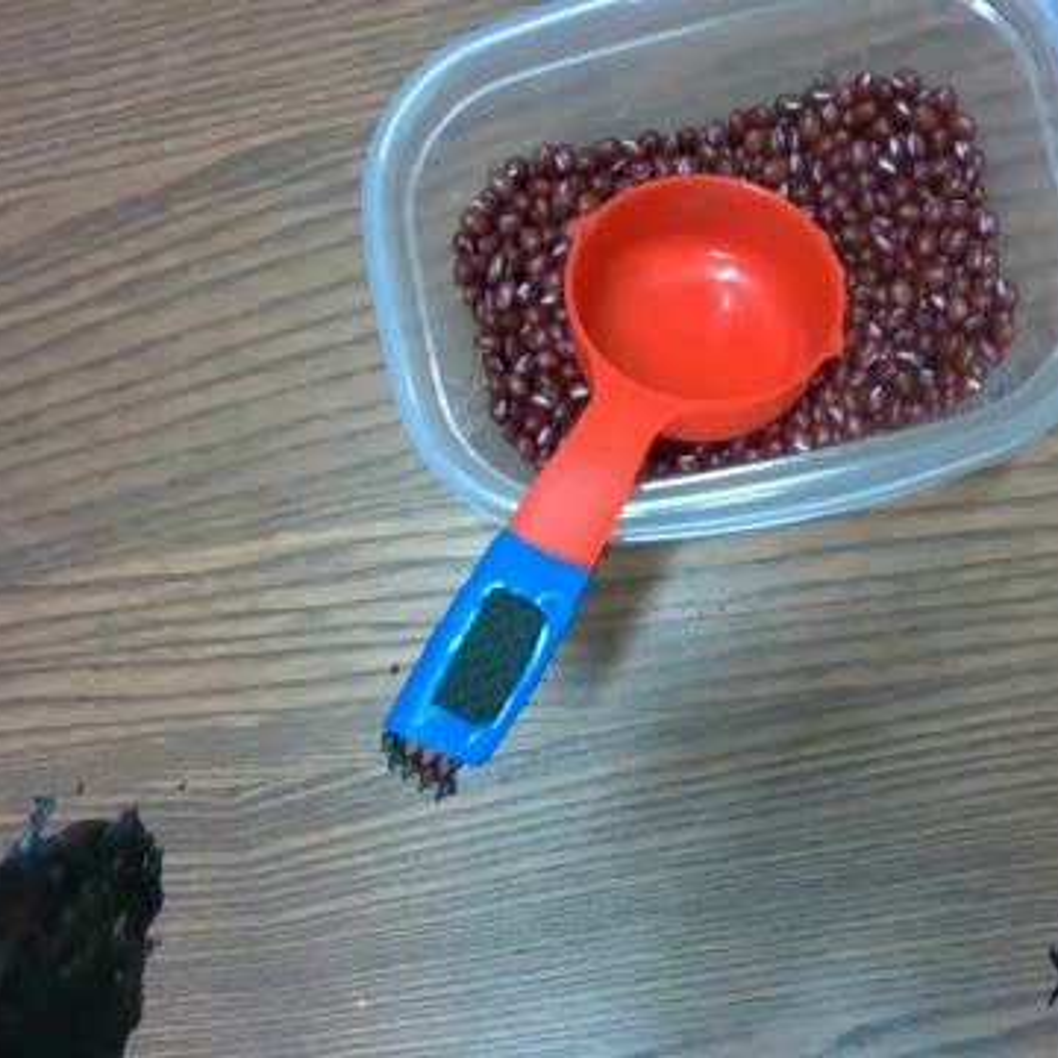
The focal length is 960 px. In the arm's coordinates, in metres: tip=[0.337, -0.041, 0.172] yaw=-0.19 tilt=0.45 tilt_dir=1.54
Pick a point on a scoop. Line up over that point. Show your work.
Scoop: at (703, 277)
Where the gripper would land: (678, 658)
Offset right in the picture ≈ 0.007 m
Offset up in the picture ≈ 0.100 m
Picture right, in the arm's axes = (cos(yaw), sin(yaw)) = (cos(-0.19), sin(-0.19)) = (0.982, -0.189)
Picture up, in the arm's axes = (-sin(yaw), cos(yaw)) = (0.189, 0.982)
Move = offset right · picture right + offset up · picture up = 0.007 · (0.982, -0.189) + 0.100 · (0.189, 0.982) = (0.026, 0.097) m
New position = tip + move = (0.337, -0.041) + (0.026, 0.097) = (0.363, 0.056) m
Distance to move = √(0.026² + 0.097²) = 0.100 m
Already lined up (within 0.02 m)? 0.100 ≥ 0.02, so no
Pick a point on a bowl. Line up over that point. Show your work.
Bowl: at (586, 72)
Where the gripper would land: (678, 658)
Offset right in the picture ≈ -0.020 m
Offset up in the picture ≈ 0.142 m
Picture right, in the arm's axes = (cos(yaw), sin(yaw)) = (cos(-0.19), sin(-0.19)) = (0.982, -0.189)
Picture up, in the arm's axes = (-sin(yaw), cos(yaw)) = (0.189, 0.982)
Move = offset right · picture right + offset up · picture up = -0.020 · (0.982, -0.189) + 0.142 · (0.189, 0.982) = (0.007, 0.143) m
New position = tip + move = (0.337, -0.041) + (0.007, 0.143) = (0.344, 0.102) m
Distance to move = √(0.007² + 0.143²) = 0.143 m
Already lined up (within 0.02 m)? 0.143 ≥ 0.02, so no
